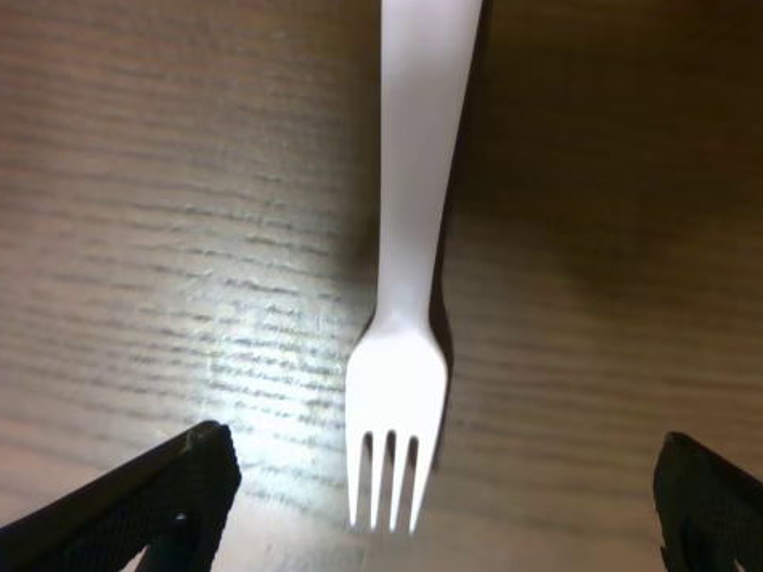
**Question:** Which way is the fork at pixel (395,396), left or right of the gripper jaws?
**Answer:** Left

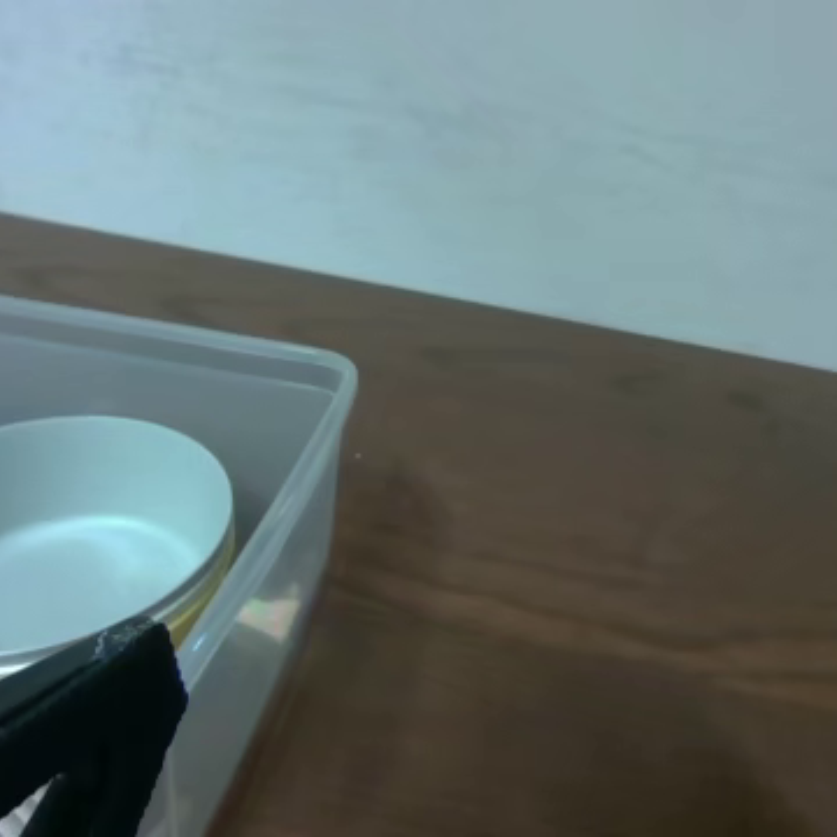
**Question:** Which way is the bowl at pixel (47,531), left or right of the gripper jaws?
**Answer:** Left

